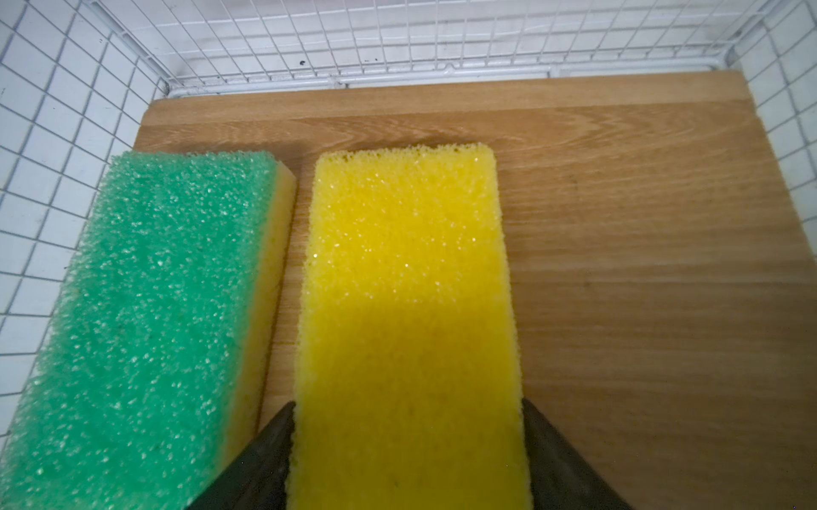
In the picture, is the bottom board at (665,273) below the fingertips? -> No.
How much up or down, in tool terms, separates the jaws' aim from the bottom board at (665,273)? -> Should be 3.2 cm up.
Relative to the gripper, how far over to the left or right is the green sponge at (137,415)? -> 8.3 cm left or so.
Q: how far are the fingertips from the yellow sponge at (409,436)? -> approx 1.4 cm
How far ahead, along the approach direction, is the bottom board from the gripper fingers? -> Roughly 3.0 cm ahead of the tips.
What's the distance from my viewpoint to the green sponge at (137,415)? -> 8.9 cm from the camera.
